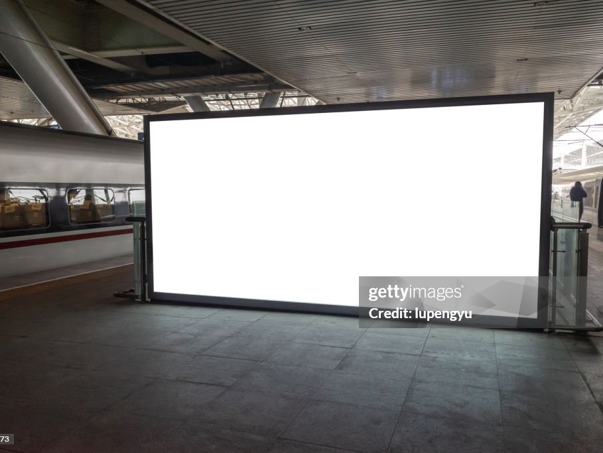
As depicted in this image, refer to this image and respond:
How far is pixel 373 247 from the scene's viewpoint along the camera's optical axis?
20.9ft

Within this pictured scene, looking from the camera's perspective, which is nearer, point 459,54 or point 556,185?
point 459,54

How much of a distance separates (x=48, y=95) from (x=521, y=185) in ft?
34.9

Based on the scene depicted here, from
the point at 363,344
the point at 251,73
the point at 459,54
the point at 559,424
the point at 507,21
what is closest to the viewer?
the point at 559,424

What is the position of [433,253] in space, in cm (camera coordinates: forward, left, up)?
(612, -157, -32)

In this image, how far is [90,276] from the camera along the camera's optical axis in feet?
30.8

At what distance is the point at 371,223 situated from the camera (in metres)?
6.35

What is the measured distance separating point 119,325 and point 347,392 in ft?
10.9

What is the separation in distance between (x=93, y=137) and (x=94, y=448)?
360 inches

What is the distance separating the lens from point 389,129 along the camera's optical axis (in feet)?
20.3

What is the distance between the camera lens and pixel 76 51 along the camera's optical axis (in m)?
15.4

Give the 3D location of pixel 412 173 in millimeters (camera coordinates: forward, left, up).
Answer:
(6142, -1325, 640)

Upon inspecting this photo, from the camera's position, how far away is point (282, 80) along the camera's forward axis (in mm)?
13298

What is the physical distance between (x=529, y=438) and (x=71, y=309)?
5.90 metres

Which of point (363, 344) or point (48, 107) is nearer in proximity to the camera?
point (363, 344)

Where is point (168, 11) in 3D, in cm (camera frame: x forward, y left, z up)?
(821, 214, 346)

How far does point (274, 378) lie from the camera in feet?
14.9

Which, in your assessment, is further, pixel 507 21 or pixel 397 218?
pixel 507 21

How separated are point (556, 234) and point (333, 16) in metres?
5.11

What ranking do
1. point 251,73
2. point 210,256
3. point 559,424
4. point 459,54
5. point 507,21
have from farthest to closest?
point 251,73, point 459,54, point 507,21, point 210,256, point 559,424

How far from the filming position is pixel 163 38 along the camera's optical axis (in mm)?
15700

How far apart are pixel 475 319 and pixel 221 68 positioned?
1486 centimetres

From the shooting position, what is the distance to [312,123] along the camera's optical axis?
6.50m
